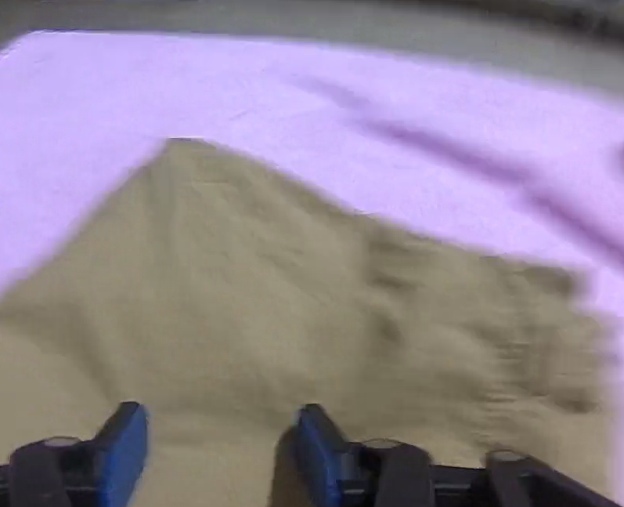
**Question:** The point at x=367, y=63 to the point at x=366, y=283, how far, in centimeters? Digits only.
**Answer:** 30.2

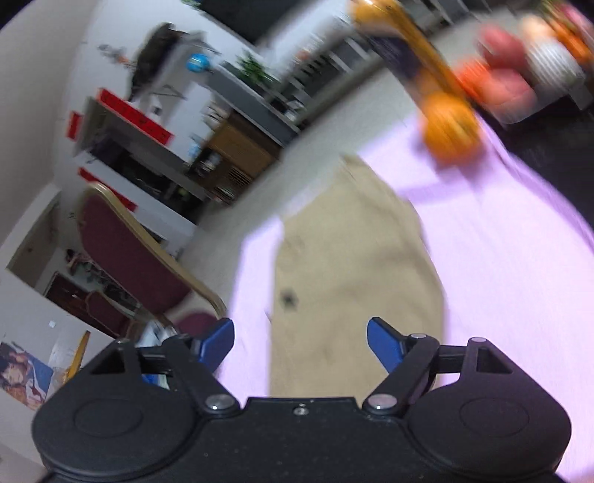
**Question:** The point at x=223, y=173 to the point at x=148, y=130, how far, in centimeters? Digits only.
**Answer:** 112.7

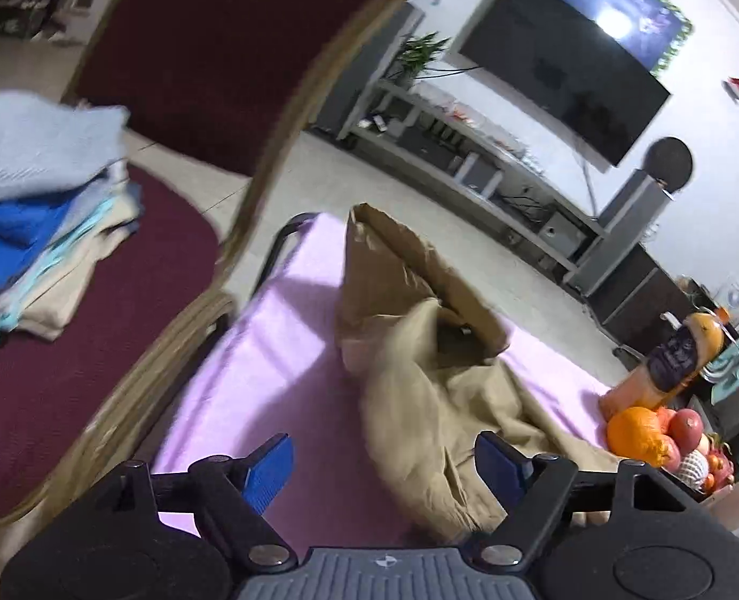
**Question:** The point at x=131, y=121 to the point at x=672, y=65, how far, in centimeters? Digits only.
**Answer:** 289.9

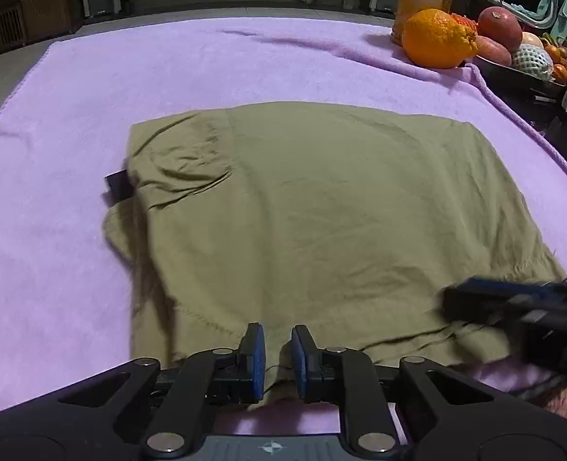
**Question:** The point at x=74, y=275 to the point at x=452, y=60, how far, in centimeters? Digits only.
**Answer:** 51.2

